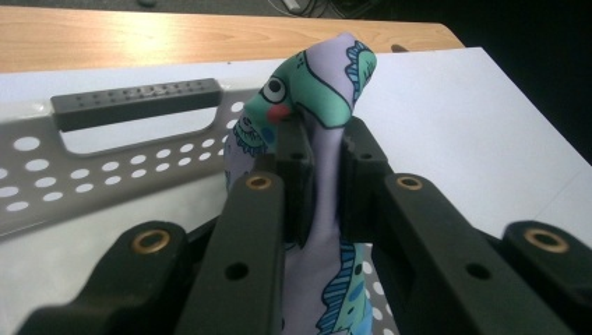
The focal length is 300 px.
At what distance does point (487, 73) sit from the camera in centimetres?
60.0

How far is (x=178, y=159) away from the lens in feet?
0.646

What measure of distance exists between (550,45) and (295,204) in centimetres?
125.3

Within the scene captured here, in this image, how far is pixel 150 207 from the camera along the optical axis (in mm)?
197

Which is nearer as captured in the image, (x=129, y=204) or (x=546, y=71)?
(x=129, y=204)

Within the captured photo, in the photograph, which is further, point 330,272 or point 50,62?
point 50,62

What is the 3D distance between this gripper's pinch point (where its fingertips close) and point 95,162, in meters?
0.123

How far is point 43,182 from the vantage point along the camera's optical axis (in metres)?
0.150

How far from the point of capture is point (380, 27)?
0.542m

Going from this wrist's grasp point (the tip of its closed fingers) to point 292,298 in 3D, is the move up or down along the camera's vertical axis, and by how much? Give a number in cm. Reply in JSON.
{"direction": "down", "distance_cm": 4.7}

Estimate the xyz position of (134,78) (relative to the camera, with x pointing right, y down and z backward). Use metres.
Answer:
(-0.134, -0.074, -0.250)

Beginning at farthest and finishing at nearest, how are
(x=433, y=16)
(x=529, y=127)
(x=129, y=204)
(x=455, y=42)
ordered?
(x=433, y=16) → (x=455, y=42) → (x=529, y=127) → (x=129, y=204)

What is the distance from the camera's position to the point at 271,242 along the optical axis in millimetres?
61

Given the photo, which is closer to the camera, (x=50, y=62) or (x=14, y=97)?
(x=14, y=97)

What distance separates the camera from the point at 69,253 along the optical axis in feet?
0.546

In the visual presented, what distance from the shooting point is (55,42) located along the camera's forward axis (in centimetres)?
25.9

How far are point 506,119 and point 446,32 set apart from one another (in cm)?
26.6

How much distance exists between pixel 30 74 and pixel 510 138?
60.0 cm

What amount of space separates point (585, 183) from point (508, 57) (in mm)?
731

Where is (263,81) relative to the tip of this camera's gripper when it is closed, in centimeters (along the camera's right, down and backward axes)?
(-2.5, -4.9, -8.1)

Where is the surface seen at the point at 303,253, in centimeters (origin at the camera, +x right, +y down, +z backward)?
(0.2, 2.7, -9.5)

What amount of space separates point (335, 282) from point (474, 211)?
1.025 feet

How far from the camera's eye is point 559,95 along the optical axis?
94.1 cm

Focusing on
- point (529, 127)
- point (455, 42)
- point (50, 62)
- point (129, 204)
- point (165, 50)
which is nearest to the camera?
point (129, 204)

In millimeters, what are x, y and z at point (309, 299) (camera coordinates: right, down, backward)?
(4, 43, -99)

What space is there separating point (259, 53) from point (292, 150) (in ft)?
1.012

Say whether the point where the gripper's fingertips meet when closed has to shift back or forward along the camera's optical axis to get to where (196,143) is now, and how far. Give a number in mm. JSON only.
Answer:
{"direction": "forward", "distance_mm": 86}
